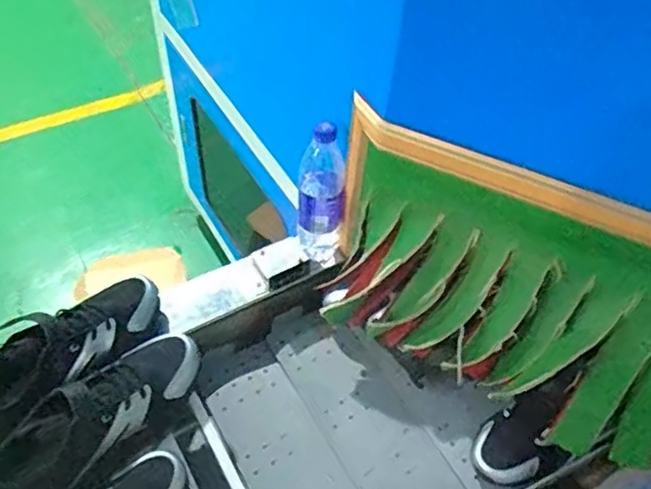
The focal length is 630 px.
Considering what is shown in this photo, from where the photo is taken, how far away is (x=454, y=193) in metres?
0.789

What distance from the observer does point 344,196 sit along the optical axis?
2.906 ft

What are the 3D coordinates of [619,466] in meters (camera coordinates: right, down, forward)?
(0.376, 0.284, 0.795)

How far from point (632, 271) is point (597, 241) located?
51 mm

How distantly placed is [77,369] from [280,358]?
0.955 feet

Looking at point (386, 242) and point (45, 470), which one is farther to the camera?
point (386, 242)

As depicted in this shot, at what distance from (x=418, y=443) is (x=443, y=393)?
77 millimetres

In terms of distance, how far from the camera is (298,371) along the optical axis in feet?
3.013

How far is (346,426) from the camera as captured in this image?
870 millimetres

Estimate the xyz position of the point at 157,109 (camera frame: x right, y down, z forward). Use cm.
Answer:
(-63.0, -50.7, 236.1)

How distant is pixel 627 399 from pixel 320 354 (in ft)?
1.356

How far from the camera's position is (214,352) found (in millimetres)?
911

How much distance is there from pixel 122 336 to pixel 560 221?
57.5 centimetres

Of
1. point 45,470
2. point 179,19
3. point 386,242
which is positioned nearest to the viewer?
point 45,470

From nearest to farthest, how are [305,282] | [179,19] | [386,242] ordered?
[386,242]
[305,282]
[179,19]

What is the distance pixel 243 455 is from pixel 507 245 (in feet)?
1.460

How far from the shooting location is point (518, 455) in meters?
0.803

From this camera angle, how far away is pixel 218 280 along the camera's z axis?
0.922m

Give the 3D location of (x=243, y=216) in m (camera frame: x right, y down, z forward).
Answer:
(-0.269, -0.090, 2.060)

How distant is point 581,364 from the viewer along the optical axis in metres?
0.771

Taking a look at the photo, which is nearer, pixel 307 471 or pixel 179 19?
pixel 307 471

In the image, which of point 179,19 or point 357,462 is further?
point 179,19

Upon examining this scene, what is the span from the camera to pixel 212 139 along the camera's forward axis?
5.602 ft
